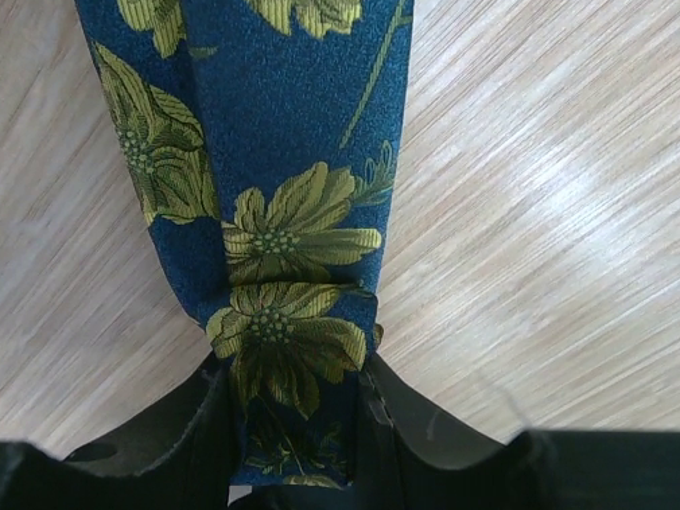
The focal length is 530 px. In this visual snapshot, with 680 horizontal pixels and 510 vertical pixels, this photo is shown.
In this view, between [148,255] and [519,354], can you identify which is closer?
[148,255]

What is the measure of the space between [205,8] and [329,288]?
5.7 cm

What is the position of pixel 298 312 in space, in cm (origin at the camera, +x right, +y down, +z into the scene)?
(-0.9, 1.2, 11.0)

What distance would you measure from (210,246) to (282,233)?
0.018 metres

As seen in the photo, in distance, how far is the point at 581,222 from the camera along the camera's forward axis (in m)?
0.143

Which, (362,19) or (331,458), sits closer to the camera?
(362,19)

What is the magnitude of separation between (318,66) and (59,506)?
0.071 meters

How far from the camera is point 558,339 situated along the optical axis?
7.09 inches

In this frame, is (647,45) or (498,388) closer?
(647,45)

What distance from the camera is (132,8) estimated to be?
0.267 ft

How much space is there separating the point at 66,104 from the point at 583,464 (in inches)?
3.90

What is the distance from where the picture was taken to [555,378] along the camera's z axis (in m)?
0.198

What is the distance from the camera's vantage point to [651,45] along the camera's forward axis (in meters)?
0.111

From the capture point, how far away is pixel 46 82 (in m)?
0.092

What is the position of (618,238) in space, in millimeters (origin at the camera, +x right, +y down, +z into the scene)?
(77, -4, 150)

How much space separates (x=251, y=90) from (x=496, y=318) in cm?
11.1

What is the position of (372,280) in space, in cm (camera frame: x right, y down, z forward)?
(0.7, 0.6, 11.4)

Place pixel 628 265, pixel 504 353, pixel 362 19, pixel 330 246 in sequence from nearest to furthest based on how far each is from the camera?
pixel 362 19, pixel 330 246, pixel 628 265, pixel 504 353

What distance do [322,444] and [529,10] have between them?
0.331 ft

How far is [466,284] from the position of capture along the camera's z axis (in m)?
0.152

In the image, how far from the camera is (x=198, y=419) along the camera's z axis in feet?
0.253

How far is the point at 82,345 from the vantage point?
140 millimetres

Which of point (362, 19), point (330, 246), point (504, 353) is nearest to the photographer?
point (362, 19)
